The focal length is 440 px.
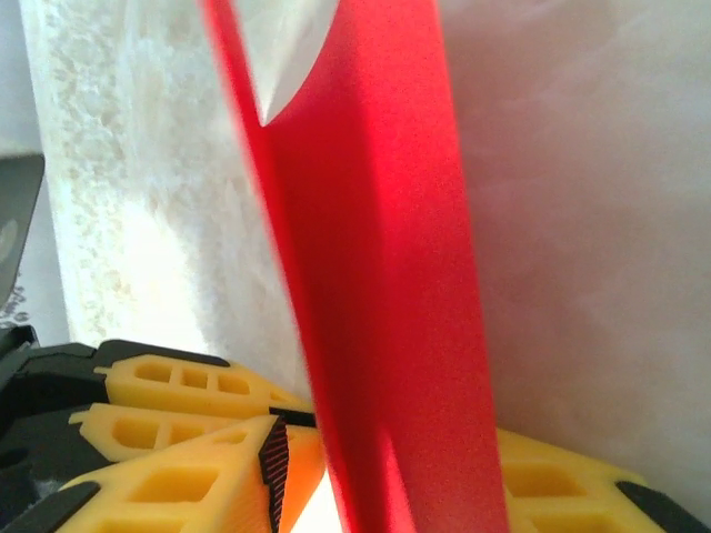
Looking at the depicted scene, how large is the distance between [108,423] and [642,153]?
0.121 m

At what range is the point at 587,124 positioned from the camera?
0.068 m

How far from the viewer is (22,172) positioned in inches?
4.03

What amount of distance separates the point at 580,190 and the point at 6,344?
16.4 centimetres

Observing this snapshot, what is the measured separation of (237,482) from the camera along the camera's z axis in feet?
0.215

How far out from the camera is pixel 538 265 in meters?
0.077

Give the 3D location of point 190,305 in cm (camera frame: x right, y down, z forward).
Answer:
(-8.0, 1.7, 21.0)

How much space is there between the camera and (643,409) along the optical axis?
0.068m

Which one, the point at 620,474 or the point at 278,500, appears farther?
the point at 278,500

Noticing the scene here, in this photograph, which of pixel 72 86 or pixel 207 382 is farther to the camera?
pixel 72 86

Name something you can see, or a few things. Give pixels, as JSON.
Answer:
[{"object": "paper plane", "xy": [367, 222]}]

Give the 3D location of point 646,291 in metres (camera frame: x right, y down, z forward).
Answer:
(0.044, 0.003, 0.065)

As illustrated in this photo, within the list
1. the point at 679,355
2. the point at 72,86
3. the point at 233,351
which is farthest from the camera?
the point at 72,86

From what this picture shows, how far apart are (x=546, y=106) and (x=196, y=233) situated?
156 mm

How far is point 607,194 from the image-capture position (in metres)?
0.067

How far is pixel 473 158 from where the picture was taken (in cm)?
8.4

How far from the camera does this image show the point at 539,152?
74 mm

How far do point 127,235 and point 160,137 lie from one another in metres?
0.096
